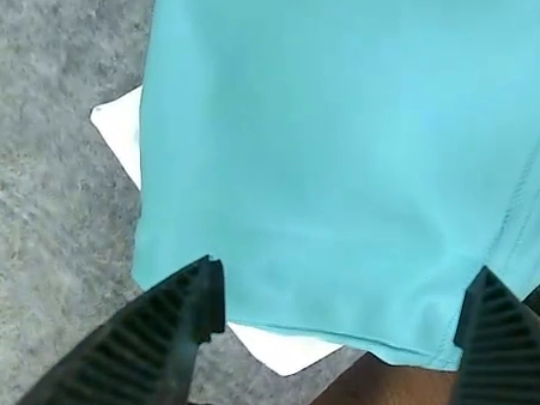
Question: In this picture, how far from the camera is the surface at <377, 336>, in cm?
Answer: 22.7

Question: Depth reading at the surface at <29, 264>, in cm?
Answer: 24.9

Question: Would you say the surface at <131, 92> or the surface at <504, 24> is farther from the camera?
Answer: surface at <131, 92>

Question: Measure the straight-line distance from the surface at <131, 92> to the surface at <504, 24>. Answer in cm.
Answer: 14.2

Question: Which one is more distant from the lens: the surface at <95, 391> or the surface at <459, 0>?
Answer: surface at <459, 0>

